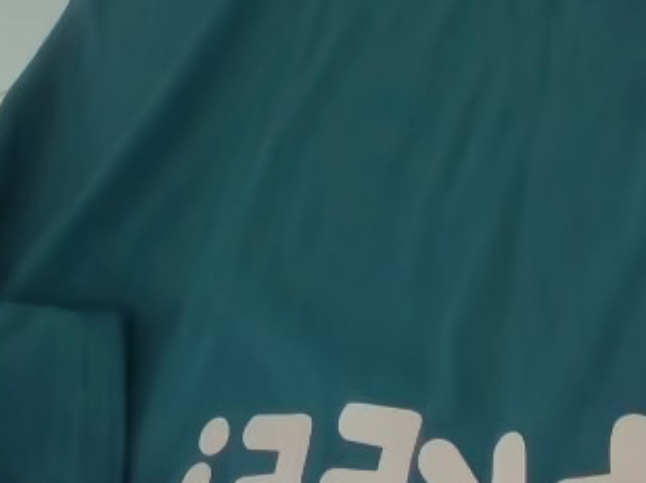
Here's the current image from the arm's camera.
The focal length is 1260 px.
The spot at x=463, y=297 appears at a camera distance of 38.8 cm.
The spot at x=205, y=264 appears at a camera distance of 47.6 cm.
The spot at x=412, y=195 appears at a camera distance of 42.1 cm.
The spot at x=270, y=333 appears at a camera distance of 43.5 cm.
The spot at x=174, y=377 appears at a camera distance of 45.9 cm.
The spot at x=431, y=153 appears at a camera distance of 42.5 cm.
